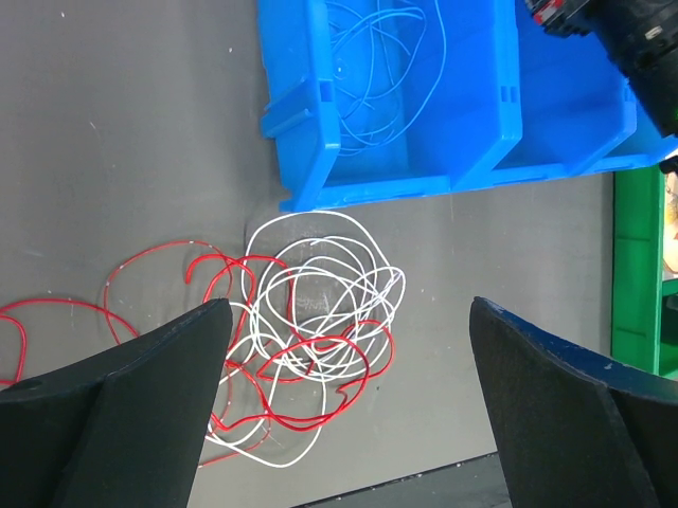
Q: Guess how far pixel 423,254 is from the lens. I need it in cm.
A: 40.8 centimetres
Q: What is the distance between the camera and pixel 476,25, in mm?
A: 298 millimetres
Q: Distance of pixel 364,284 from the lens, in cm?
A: 37.6 centimetres
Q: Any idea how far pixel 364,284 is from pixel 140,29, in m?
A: 0.259 metres
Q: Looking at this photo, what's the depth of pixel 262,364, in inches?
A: 13.3 inches
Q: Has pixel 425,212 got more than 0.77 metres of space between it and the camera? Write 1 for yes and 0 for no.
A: 0
